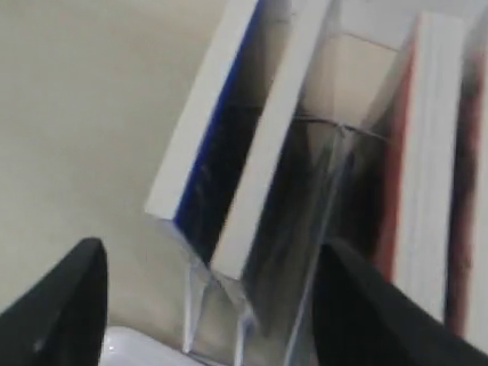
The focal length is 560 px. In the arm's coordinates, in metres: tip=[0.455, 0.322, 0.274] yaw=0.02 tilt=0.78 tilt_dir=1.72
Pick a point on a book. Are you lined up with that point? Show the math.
Book: at (197, 178)
Spot straight below the gripper: (258, 348)
Offset right in the image ≈ -0.015 m
Offset up in the image ≈ 0.049 m
Image right, in the arm's axes = (cos(yaw), sin(yaw)) = (cos(0.02), sin(0.02)) = (1.000, 0.020)
Image up, in the arm's axes = (-sin(yaw), cos(yaw)) = (-0.020, 1.000)
Move = offset right · image right + offset up · image up = -0.015 · (1.000, 0.020) + 0.049 · (-0.020, 1.000) = (-0.016, 0.049) m
Target = tip + move = (0.455, 0.322) + (-0.016, 0.049) = (0.439, 0.371) m
Length of the move = √((-0.016)² + 0.049²) = 0.052 m
Lined up (within 0.02 m)? 0.052 ≥ 0.02, so no
